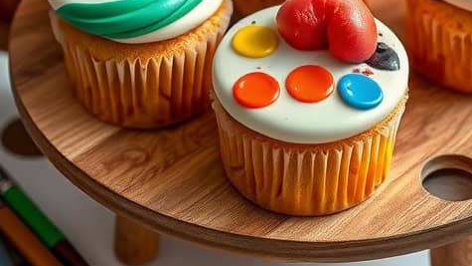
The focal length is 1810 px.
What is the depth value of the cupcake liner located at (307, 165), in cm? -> Approx. 64 cm
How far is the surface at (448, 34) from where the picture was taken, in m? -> Approx. 0.69 m
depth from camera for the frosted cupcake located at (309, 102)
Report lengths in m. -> Approx. 0.63 m
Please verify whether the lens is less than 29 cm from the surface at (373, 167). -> Nope
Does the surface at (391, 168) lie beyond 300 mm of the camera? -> Yep
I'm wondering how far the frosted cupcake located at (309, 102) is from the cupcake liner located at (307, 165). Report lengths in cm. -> Approx. 2 cm
